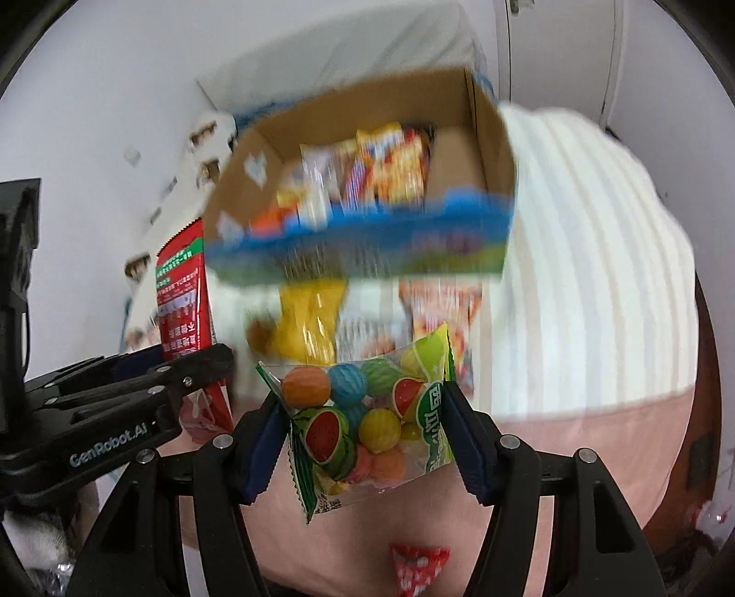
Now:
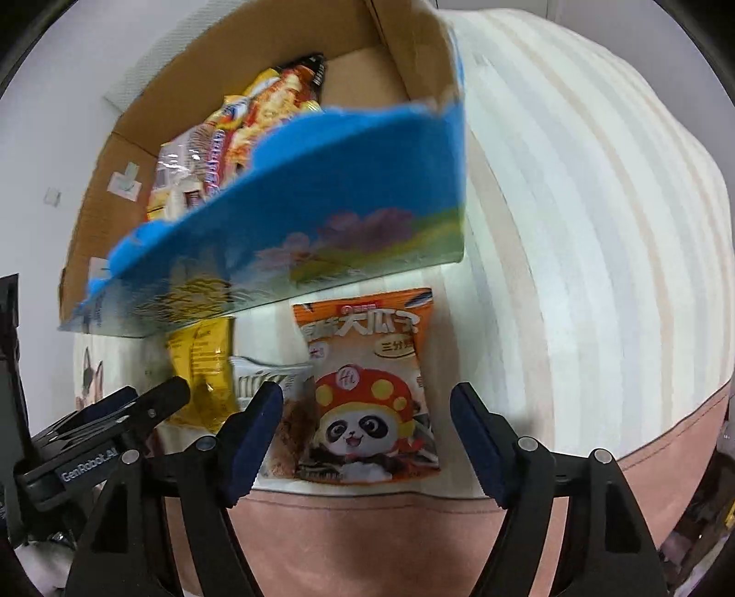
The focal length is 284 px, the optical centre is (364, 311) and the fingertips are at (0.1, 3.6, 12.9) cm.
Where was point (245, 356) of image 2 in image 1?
[350, 308]
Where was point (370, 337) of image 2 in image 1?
[446, 310]
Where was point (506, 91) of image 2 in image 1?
[543, 180]
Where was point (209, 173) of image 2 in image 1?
[350, 189]
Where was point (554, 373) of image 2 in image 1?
[544, 357]
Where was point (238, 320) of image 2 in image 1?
[351, 283]
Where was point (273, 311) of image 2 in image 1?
[381, 282]
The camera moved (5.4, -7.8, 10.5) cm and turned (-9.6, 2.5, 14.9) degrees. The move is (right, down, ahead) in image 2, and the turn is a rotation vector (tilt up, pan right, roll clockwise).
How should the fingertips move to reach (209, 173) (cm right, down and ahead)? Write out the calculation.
Match in image 1: (350, 189)
Lens distortion: too large to triangulate
Estimated depth ~ 20.0 cm
Right of the camera ~ -13.5 cm
Down from the camera ~ -12.0 cm
Offset = (right, down, depth) - fingertips = (-13.5, -12.0, 20.0) - (0.1, 3.6, 12.9) = (-13.6, -15.6, 7.1) cm
Would closing now pinch that exact spot? no
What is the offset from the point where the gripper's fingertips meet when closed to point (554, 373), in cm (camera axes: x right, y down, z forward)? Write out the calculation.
Match in image 1: (544, 357)
Lens distortion: too large to triangulate
Estimated depth ~ 13.4 cm
Right of the camera ~ 10.9 cm
Down from the camera ~ 3.5 cm
Offset = (right, down, depth) - fingertips = (10.9, 3.5, 13.4) - (0.1, 3.6, 12.9) = (10.8, -0.1, 0.5) cm
Would closing now pinch that exact spot? no
